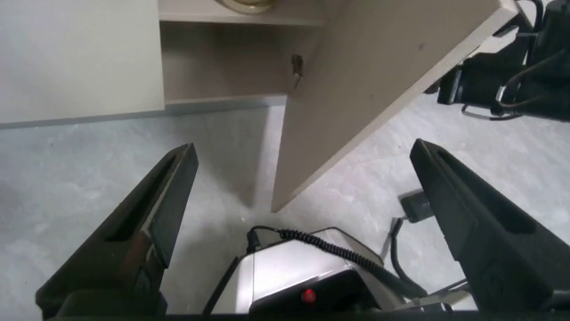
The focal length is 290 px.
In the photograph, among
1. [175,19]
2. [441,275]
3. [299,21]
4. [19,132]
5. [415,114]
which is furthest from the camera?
[415,114]

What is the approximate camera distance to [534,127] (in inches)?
62.23

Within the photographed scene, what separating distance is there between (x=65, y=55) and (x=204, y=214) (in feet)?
1.642

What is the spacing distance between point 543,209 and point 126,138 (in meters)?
1.811

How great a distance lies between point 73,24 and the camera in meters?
0.492

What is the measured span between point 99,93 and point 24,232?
0.389 metres

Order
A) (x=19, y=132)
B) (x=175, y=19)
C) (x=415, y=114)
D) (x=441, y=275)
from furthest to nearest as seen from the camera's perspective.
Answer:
(x=415, y=114) → (x=441, y=275) → (x=19, y=132) → (x=175, y=19)

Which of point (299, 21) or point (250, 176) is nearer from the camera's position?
point (299, 21)

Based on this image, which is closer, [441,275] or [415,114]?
[441,275]

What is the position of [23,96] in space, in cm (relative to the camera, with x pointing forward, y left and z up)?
(60.2, 55.0, 14.0)

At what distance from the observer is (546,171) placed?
1486 millimetres

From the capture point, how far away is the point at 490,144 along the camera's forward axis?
1399 millimetres

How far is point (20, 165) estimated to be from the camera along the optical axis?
73.0 cm

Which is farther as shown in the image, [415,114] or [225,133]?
[415,114]

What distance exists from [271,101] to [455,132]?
0.917 metres

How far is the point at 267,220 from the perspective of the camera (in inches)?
35.46

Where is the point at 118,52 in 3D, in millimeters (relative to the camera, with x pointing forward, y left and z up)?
(573, 331, 221)

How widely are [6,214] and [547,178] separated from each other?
2156 mm

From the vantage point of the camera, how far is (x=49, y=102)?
638 mm

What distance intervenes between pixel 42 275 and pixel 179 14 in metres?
0.681

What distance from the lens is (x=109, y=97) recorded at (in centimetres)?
68.4

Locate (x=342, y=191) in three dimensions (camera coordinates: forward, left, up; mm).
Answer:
(1025, -201, -97)

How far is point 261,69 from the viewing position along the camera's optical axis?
92.3 cm
